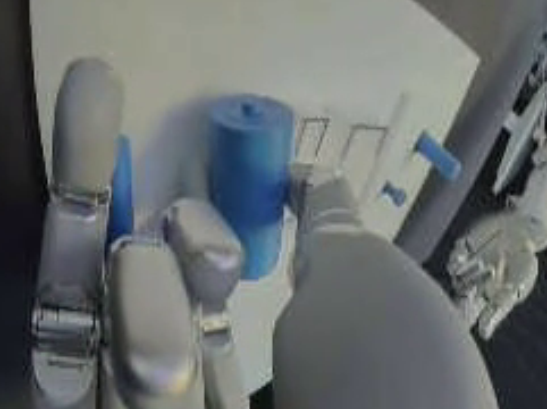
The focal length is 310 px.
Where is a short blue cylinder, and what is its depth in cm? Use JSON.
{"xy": [248, 137], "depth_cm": 10.4}
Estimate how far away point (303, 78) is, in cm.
13.4
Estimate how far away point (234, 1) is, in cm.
9.4
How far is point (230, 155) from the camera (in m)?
0.109
